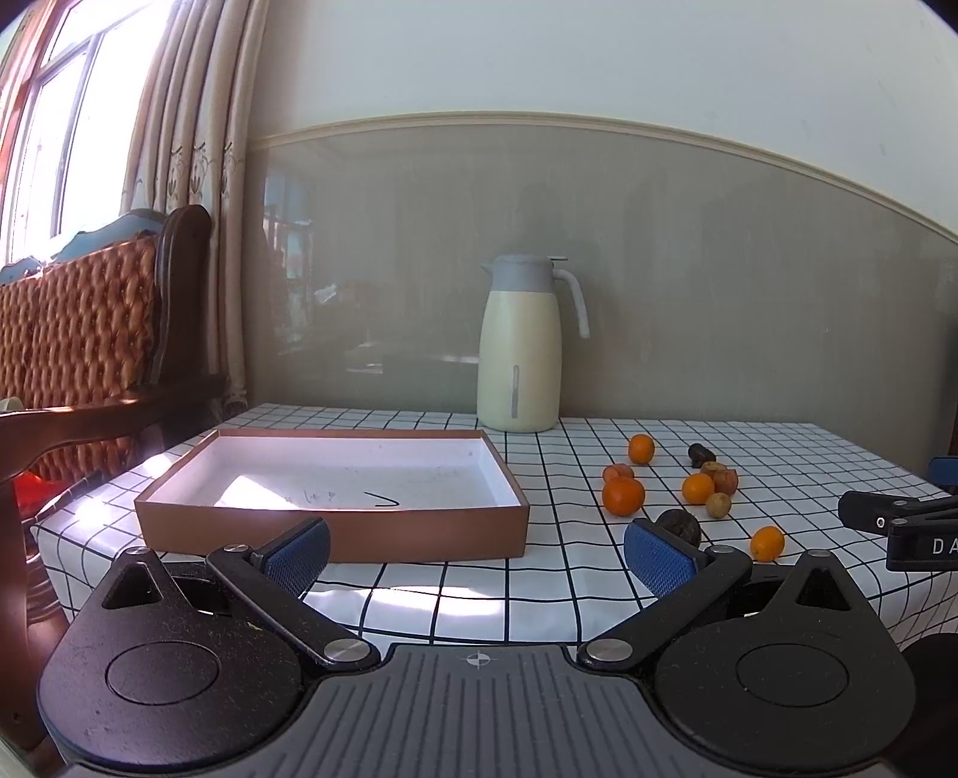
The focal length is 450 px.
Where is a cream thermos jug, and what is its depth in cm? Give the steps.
Location: (520, 344)
Opposite edges: (530, 431), (538, 256)
Span in the image = √((538 - 530)² + (431 - 256)²) = 175 px
Actual span ≈ 26.9 cm
Depth = focal length · actual span / span in the image = 450 · 26.9 / 175 = 69.2 cm
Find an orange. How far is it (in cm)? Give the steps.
Location: (623, 495)
Opposite edges: (620, 515), (625, 477)
Span in the image = √((625 - 620)² + (515 - 477)²) = 38 px
Actual span ≈ 3.7 cm
Depth = focal length · actual span / span in the image = 450 · 3.7 / 38 = 43.8 cm
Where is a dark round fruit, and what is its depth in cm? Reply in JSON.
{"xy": [700, 455], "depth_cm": 54.3}
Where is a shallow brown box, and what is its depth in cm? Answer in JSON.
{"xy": [397, 495], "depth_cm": 45.1}
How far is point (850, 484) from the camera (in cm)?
46.0
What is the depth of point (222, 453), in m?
0.482
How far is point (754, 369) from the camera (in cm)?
78.0
